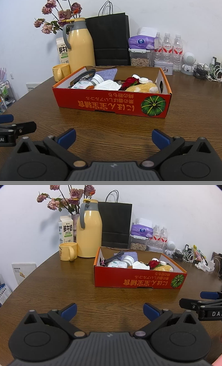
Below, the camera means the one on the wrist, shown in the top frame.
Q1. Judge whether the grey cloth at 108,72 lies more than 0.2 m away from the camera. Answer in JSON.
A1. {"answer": true}

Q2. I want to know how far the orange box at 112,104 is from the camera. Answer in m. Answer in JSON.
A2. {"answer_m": 0.288}

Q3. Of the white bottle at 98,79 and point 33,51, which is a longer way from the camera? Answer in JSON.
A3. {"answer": "point 33,51"}

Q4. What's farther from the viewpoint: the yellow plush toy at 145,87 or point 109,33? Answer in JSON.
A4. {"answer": "point 109,33"}

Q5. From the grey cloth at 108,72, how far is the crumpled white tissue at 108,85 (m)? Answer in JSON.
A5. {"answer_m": 0.088}

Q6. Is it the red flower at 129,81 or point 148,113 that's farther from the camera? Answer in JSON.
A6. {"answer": "red flower at 129,81"}

